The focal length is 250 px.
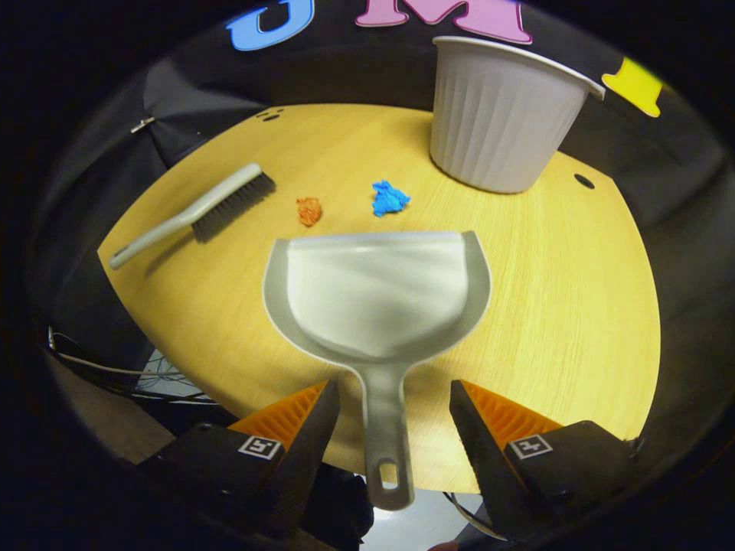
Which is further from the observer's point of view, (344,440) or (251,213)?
(251,213)

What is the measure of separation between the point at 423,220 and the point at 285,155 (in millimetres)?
313

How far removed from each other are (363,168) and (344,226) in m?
0.14

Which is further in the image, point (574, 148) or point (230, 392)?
point (574, 148)

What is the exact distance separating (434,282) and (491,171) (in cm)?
18.8

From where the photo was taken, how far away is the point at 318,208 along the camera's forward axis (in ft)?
0.92

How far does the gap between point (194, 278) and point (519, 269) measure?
1.278ft

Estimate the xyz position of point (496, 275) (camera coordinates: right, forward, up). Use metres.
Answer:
(0.133, 0.229, 0.001)

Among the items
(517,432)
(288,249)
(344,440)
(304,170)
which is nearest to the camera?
(517,432)

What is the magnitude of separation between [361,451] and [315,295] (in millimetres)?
166

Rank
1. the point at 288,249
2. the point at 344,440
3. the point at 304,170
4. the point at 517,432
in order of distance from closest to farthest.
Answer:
the point at 517,432 < the point at 344,440 < the point at 288,249 < the point at 304,170

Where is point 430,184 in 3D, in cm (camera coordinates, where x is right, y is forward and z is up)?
(8.5, 31.2, 14.5)

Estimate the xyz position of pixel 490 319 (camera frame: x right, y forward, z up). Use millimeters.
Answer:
(114, 205, -47)

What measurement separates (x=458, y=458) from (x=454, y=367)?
0.10 metres

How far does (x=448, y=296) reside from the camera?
215mm

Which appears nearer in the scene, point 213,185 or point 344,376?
point 344,376

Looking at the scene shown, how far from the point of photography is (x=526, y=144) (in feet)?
0.64

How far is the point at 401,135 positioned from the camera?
0.41 metres

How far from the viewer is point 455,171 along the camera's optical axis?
296 millimetres

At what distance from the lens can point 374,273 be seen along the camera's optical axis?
9.17 inches

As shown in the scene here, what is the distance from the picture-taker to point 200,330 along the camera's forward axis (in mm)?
221

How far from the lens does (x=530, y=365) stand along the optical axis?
176mm

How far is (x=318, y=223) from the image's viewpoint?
0.933 ft
